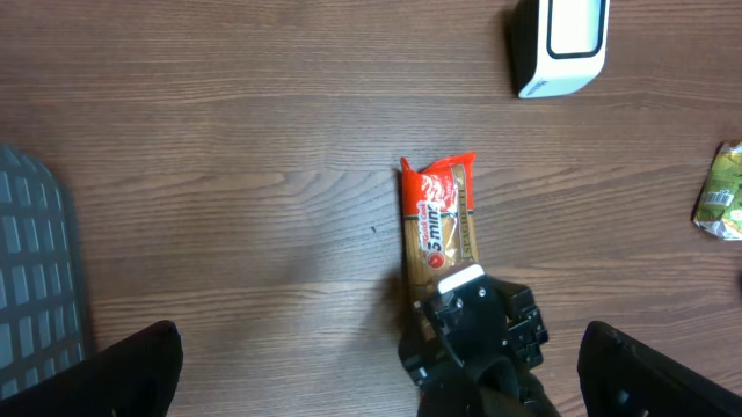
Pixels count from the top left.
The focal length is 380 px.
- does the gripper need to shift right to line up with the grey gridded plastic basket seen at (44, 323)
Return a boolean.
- false
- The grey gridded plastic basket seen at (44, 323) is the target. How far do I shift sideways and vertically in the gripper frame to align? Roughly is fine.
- left 25 cm and down 13 cm
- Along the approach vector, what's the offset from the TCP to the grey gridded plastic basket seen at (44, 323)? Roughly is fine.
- approx. 14 cm
